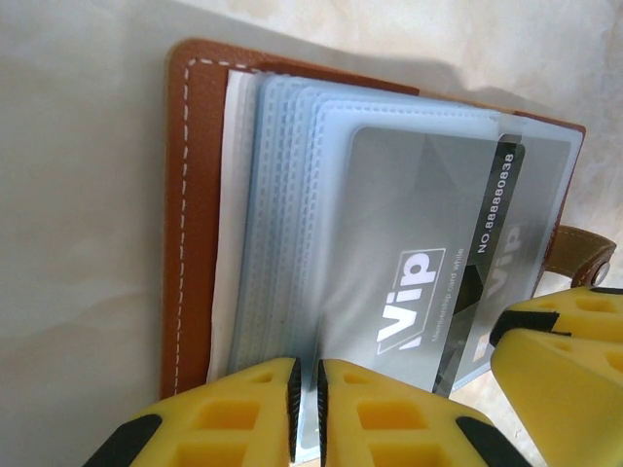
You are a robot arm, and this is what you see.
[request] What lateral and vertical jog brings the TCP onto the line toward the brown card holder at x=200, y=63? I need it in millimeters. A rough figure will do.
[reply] 17 millimeters to the left, 70 millimeters up
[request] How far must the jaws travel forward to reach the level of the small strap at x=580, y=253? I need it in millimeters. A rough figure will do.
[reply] 64 millimeters
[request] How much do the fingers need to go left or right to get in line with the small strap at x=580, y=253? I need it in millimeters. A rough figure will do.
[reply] 108 millimeters to the right
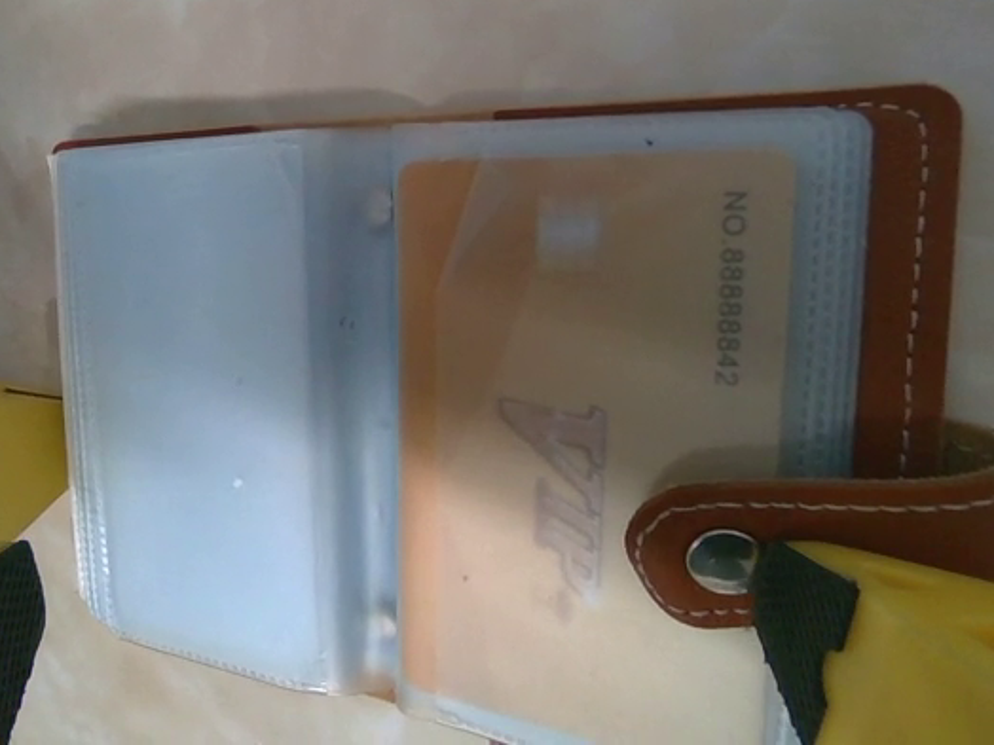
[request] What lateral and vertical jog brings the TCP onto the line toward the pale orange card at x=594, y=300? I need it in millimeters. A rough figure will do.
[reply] 26 millimeters to the right, 28 millimeters up
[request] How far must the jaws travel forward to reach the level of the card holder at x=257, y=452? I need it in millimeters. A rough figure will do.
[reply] 36 millimeters
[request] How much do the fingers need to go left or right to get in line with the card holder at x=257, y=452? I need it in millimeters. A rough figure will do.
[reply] 25 millimeters to the left
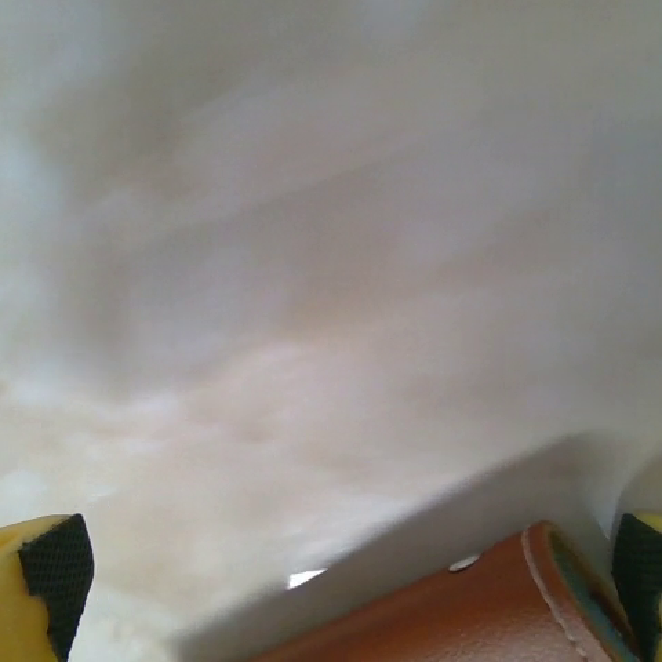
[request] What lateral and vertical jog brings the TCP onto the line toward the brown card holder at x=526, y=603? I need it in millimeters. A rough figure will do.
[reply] 28 millimeters to the right, 4 millimeters down
